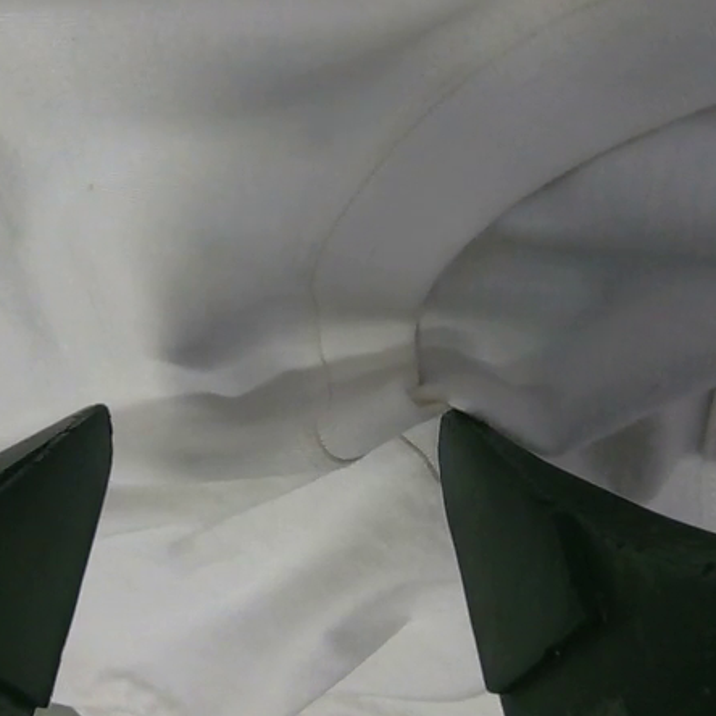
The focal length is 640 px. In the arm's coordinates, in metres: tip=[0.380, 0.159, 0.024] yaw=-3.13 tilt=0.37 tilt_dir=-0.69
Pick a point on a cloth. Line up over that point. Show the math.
Cloth: at (176, 192)
Going straight down, the gripper lands at: (288, 386)
Offset right in the picture ≈ -0.025 m
Offset up in the picture ≈ 0.047 m
Picture right, in the arm's axes = (cos(yaw), sin(yaw)) = (cos(-3.13), sin(-3.13)) = (-1.000, -0.012)
Picture up, in the arm's axes = (-sin(yaw), cos(yaw)) = (0.012, -1.000)
Move = offset right * picture right + offset up * picture up = -0.025 * (-1.000, -0.012) + 0.047 * (0.012, -1.000) = (0.026, -0.047) m
New position = tip + move = (0.380, 0.159) + (0.026, -0.047) = (0.406, 0.112) m
Length of the move = sqrt(0.026^2 + (-0.047)^2) = 0.054 m
Lined up before the move (within 0.02 m)? 0.054 >= 0.02, so no
